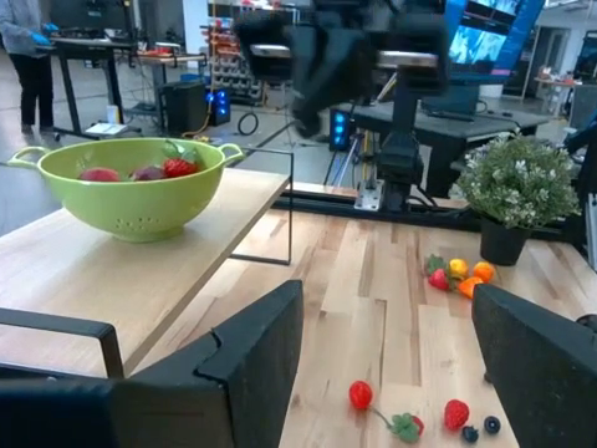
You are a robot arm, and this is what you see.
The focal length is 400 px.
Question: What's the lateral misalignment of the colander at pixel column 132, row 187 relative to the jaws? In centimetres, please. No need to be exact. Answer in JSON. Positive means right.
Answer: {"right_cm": -18}

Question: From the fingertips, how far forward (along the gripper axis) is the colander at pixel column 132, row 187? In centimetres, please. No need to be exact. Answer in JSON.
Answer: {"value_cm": 20}

